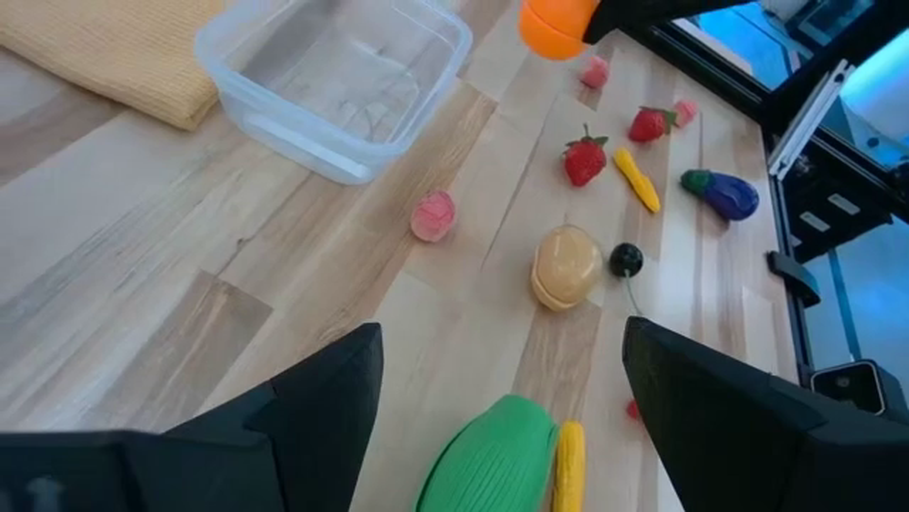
**Question:** Trimming the picture strip by strip from its top, does the strawberry at (585, 157) survive longer than the fruit at (594, 77)? Return JSON.
**Answer:** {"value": "yes"}

**Question:** Suppose the robot wants the fruit at (594, 77) dead centre in its view. Should it rotate the camera right or left? Return JSON.
**Answer:** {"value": "right"}

